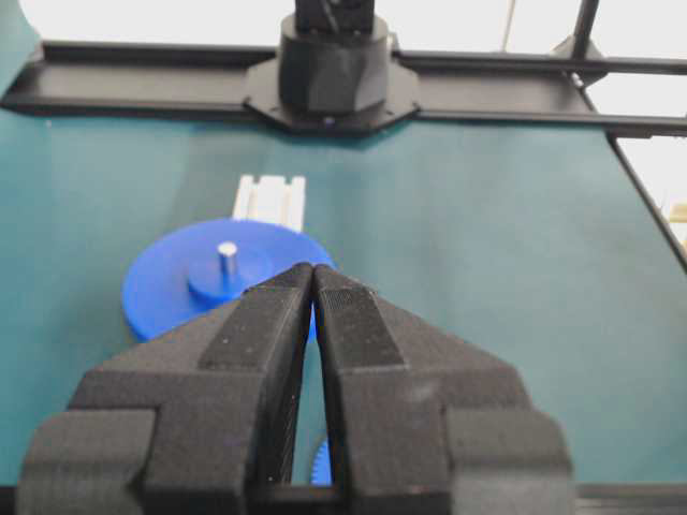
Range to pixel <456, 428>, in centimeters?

Approximately 8.7 cm.

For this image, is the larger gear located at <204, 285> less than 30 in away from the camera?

Yes.

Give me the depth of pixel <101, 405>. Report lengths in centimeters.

Depth: 8.3 cm.

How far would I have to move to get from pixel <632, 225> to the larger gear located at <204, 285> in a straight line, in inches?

Approximately 15.8 in.

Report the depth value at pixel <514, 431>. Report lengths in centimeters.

It's roughly 8.1 cm from the lens.

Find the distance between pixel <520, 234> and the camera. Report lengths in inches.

Pixel <520, 234> sits about 24.2 in away.

